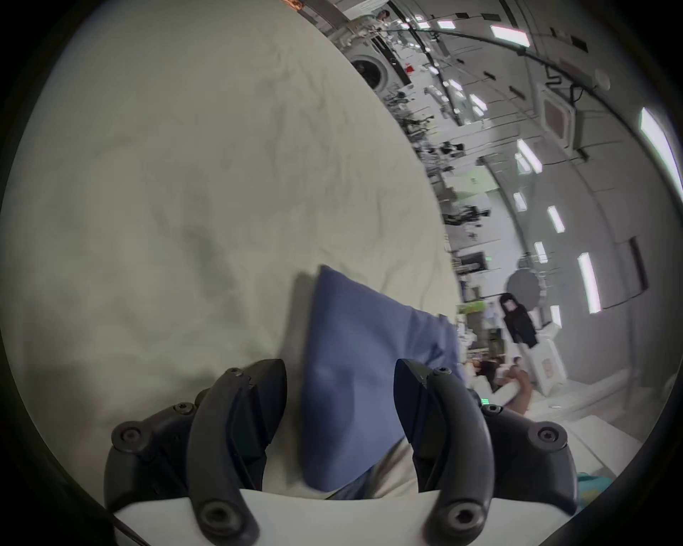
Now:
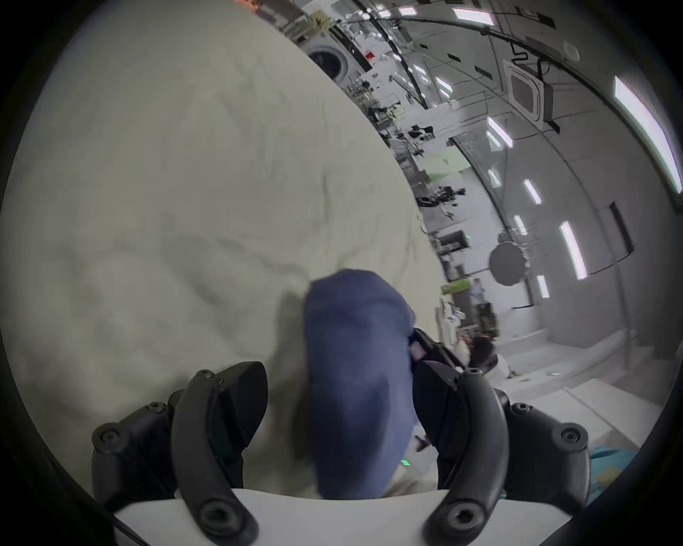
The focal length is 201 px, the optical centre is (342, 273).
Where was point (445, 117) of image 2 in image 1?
[477, 136]
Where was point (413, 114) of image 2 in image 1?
[445, 130]
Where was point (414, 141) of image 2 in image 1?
[444, 157]
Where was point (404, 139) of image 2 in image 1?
[435, 154]
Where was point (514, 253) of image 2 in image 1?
[530, 280]
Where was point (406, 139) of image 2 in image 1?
[437, 154]
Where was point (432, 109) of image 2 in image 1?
[465, 126]
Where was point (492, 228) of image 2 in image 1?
[513, 252]
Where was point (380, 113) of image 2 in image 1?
[413, 125]
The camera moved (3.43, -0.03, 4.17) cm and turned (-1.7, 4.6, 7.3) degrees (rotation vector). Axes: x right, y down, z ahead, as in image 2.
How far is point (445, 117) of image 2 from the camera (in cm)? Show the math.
In image 1: (477, 136)
Lens distortion: too large to triangulate
Depth ≈ 480.8 cm
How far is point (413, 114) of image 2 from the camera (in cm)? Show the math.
In image 1: (445, 130)
Lens distortion: too large to triangulate
Depth ≈ 534.5 cm
